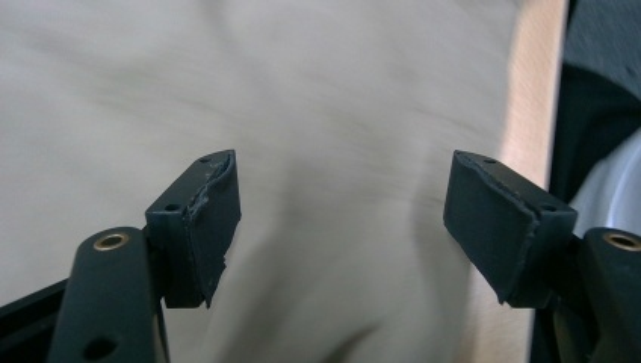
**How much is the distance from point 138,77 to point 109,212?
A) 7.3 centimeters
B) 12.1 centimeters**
A

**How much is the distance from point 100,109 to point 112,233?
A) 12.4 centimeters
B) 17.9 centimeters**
A

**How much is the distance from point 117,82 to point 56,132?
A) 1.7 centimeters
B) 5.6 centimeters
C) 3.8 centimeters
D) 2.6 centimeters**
C

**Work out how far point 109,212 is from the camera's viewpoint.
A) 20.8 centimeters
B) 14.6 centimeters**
B

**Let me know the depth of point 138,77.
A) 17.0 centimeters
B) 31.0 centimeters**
A

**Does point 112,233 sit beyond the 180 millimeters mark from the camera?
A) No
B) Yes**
A

